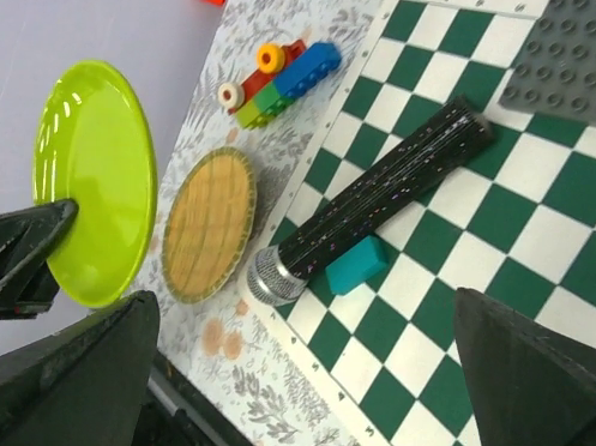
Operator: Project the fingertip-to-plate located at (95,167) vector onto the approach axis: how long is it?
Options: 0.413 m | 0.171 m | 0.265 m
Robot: 0.171 m
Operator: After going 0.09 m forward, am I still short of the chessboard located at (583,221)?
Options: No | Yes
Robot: Yes
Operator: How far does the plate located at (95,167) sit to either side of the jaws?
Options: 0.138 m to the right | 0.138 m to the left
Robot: 0.138 m to the left
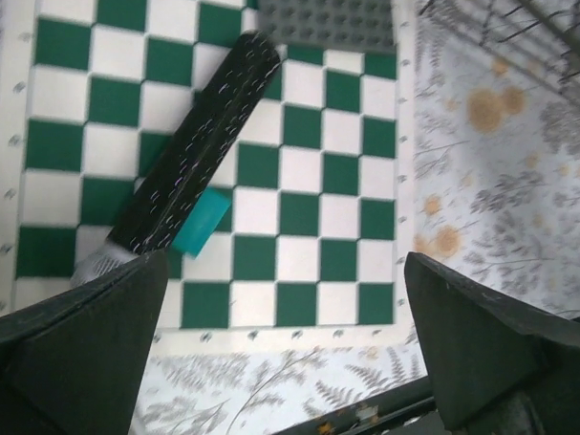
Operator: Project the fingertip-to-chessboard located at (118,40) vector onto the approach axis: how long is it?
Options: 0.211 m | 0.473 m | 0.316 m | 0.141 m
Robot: 0.211 m
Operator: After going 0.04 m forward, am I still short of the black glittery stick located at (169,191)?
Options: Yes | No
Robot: Yes
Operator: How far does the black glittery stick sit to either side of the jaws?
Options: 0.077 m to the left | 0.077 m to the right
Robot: 0.077 m to the left
